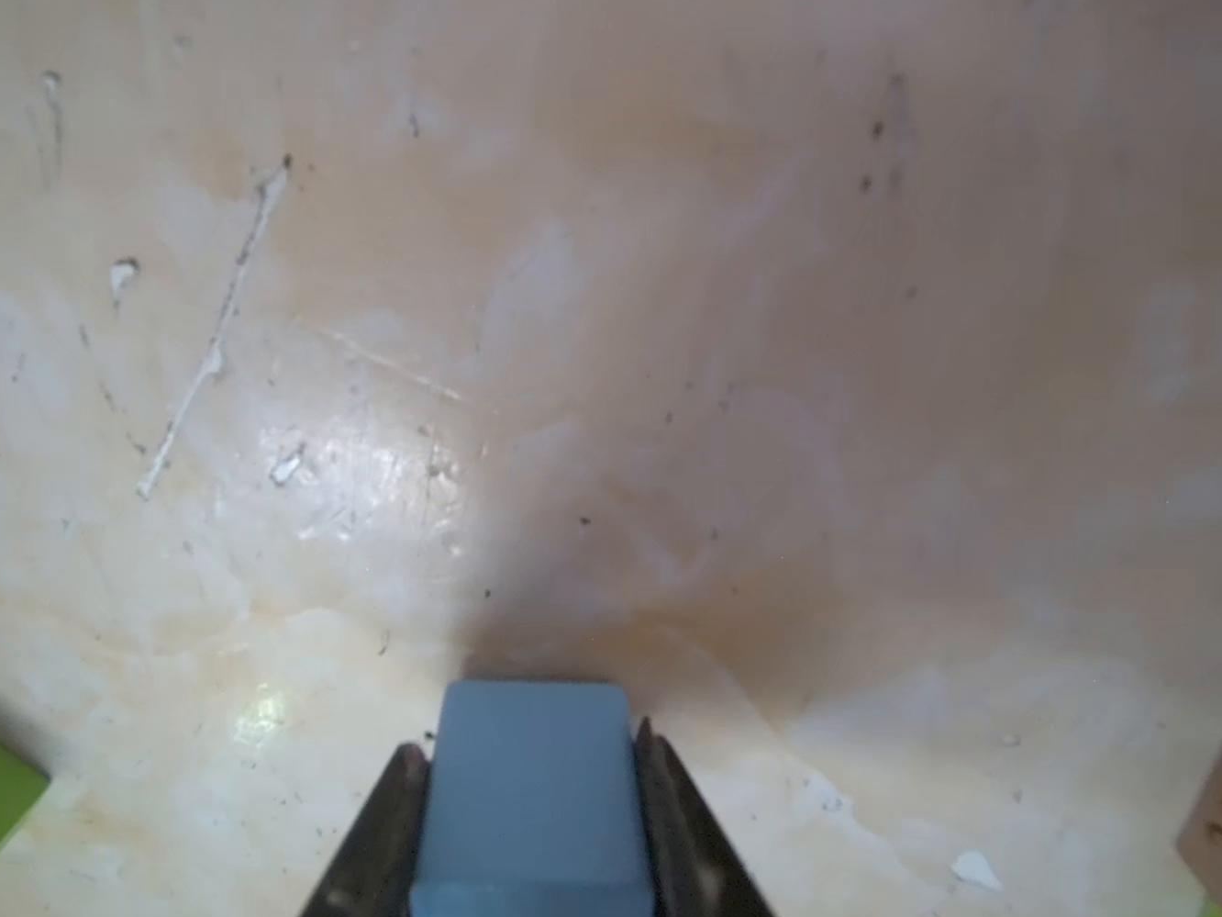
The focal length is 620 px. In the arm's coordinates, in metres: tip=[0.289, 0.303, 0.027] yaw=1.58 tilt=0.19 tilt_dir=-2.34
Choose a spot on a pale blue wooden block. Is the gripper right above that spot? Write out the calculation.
Pale blue wooden block: pixel (532, 819)
Going straight down, the gripper lands at: (535, 780)
Error right in the image ~ 0.001 m
Error up in the image ~ 0.008 m (measured parallel to the ground, though from here the point appears below the landing spot)
Image right, in the arm's axes = (cos(yaw), sin(yaw)) = (cos(1.58), sin(1.58)) = (-0.009, 1.000)
Image up, in the arm's axes = (-sin(yaw), cos(yaw)) = (-1.000, -0.009)
Move = error right * image right + error up * image up = 0.001 * (-0.009, 1.000) + 0.008 * (-1.000, -0.009) = (-0.008, 0.001) m
New position = tip + move = (0.289, 0.303) + (-0.008, 0.001) = (0.281, 0.304) m
Length of the move = sqrt((-0.008)**2 + 0.001**2) = 0.008 m
Lined up (within 0.02 m)? 0.008 < 0.02, so yes
